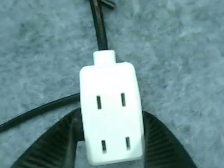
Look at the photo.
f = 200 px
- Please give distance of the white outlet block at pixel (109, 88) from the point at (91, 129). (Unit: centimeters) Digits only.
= 2
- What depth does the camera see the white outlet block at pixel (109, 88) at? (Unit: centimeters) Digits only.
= 11
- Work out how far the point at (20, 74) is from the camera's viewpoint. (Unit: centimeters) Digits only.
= 15
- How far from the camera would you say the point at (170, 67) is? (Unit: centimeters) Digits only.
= 14
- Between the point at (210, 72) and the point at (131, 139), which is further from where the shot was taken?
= point at (210, 72)
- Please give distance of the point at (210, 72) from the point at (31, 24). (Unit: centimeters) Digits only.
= 12
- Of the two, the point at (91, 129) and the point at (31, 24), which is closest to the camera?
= point at (91, 129)
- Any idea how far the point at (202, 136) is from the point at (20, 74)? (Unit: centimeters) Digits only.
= 14
